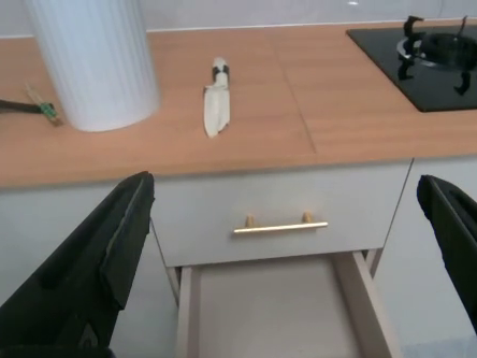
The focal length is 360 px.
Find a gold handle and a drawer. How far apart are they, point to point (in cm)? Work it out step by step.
Gold handle: at (308, 225), depth ≈ 46.9 cm
Drawer: at (282, 317), depth ≈ 61.2 cm
Gap across the image ≈ 17.5 cm
Depth gap = 61.2 - 46.9 = 14.3 cm
Straight-line distance = sqrt(gap across the image^2 + depth gap^2) = sqrt(17.5^2 + 14.3^2) = 22.6 cm
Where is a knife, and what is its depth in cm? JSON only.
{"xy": [217, 96], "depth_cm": 49.6}
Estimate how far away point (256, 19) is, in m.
0.76
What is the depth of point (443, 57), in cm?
59.0
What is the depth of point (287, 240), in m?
0.51
